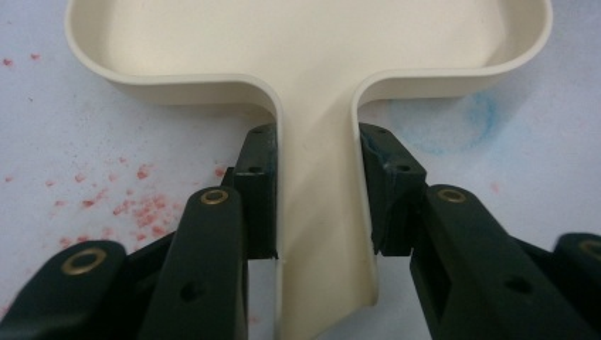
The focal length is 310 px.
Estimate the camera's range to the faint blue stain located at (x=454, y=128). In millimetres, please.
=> approximately 131 mm
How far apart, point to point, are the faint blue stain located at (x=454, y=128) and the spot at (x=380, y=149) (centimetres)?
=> approximately 6.3 cm
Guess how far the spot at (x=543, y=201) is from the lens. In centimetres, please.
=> approximately 12.5 cm
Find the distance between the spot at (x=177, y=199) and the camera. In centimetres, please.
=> approximately 12.6 cm
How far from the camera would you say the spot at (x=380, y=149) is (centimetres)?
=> approximately 8.6 cm
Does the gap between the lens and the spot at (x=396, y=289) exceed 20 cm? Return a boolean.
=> false
